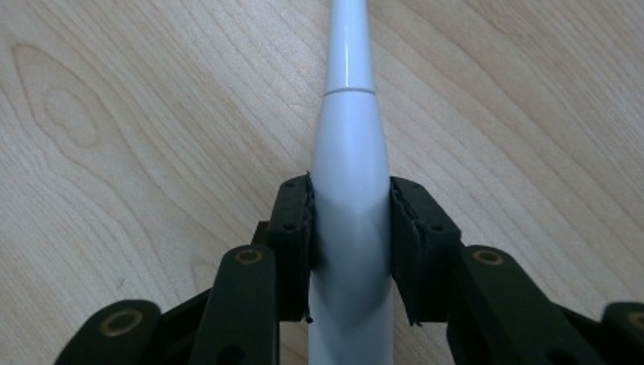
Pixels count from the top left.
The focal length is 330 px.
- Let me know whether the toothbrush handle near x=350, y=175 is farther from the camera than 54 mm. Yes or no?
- Yes.
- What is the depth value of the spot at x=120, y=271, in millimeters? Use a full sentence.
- The estimated depth of the spot at x=120, y=271 from the camera is 112 mm.
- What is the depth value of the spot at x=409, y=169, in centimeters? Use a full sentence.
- The distance between the lens and the spot at x=409, y=169 is 11.1 cm.
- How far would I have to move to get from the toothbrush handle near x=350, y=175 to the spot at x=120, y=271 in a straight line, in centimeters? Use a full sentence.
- A straight line from the toothbrush handle near x=350, y=175 to the spot at x=120, y=271 would be 8.6 cm long.
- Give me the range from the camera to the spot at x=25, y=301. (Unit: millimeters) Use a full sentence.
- The depth of the spot at x=25, y=301 is 112 mm.
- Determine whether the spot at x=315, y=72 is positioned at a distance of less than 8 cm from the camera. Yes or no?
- No.
